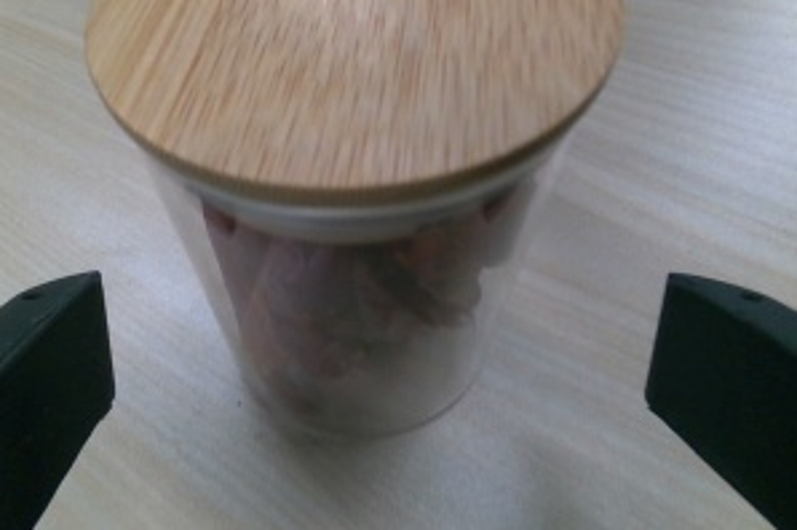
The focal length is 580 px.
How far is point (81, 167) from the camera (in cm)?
18.1
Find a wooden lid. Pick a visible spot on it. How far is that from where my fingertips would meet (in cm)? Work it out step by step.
Where the fingertips would meet: at (371, 290), depth ~ 11.2 cm
Wooden lid: at (332, 68), depth ~ 6.8 cm
Ahead = object depth - fingertip depth = 6.8 - 11.2 = -4.4 cm
Right of the fingertips ~ -0.8 cm
Down from the fingertips ~ -2.8 cm
Total distance = sqrt(ahead**2 + right**2 + down**2) = sqrt((-4.4)**2 + (-0.8)**2 + (-2.8)**2) = 5.3 cm
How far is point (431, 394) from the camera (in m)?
0.118
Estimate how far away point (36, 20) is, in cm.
22.9
